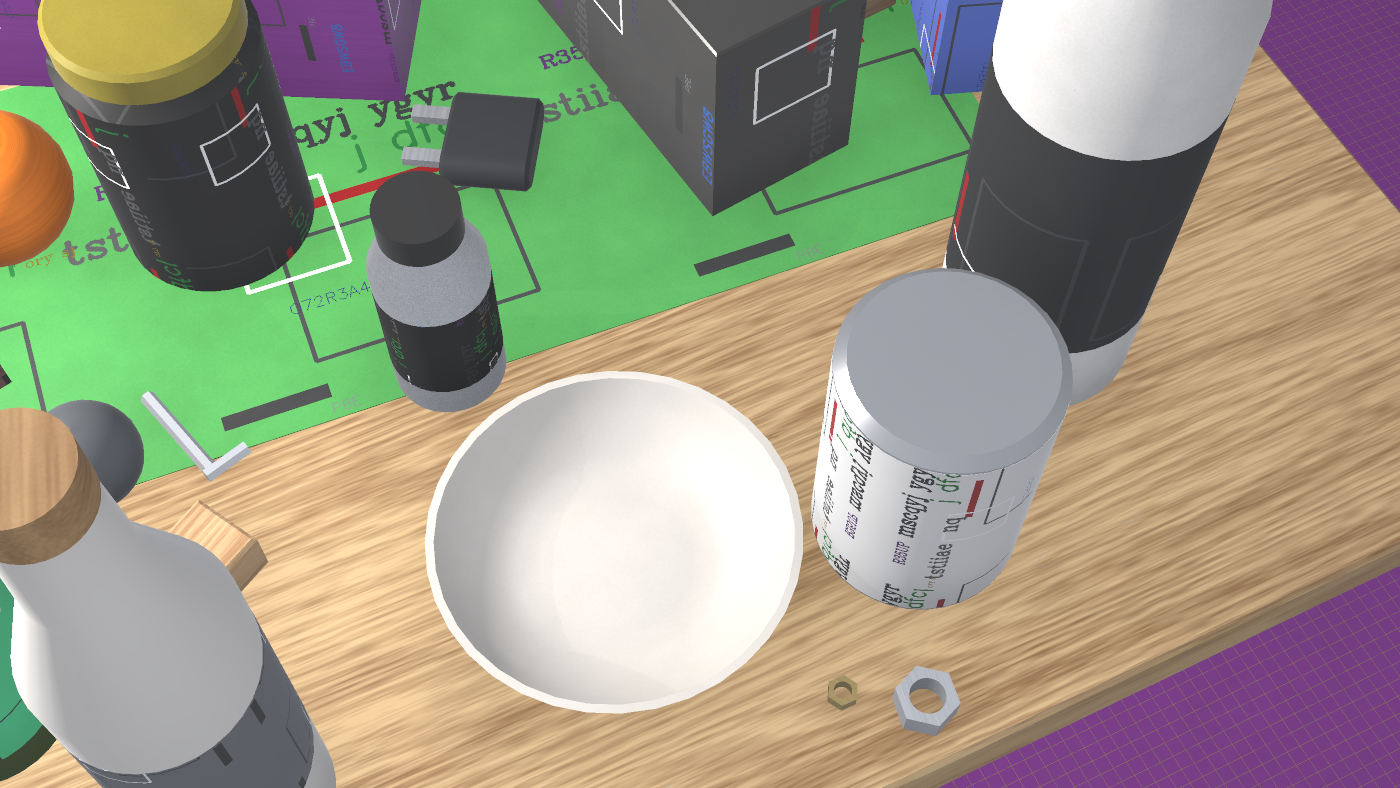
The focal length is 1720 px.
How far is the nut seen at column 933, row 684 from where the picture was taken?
about 583mm
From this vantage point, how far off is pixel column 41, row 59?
about 703mm
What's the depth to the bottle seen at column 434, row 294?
about 578mm
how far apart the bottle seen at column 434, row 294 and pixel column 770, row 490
about 135mm
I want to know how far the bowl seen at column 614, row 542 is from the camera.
about 611mm
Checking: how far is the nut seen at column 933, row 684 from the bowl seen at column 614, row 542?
about 122mm
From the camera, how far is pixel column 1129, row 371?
about 653mm
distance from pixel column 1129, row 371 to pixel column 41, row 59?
about 454mm
